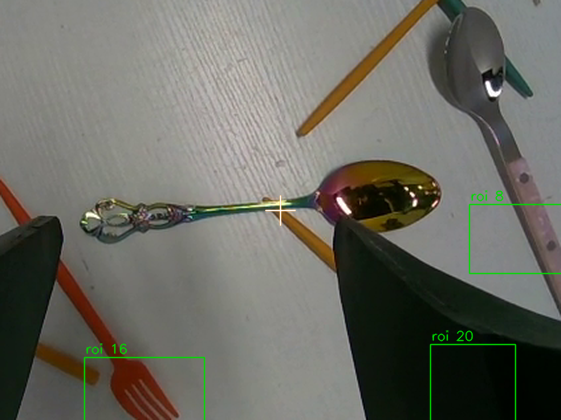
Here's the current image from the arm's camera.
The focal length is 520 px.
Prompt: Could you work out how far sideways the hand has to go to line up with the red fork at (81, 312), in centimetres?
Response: Approximately 7.3 cm left.

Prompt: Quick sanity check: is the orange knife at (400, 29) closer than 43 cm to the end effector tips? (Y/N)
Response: Y

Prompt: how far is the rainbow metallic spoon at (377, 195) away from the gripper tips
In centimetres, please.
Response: 17.5 cm in a straight line.

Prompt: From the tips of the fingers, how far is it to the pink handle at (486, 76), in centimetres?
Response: About 24.1 cm from the pink handle at (486, 76).

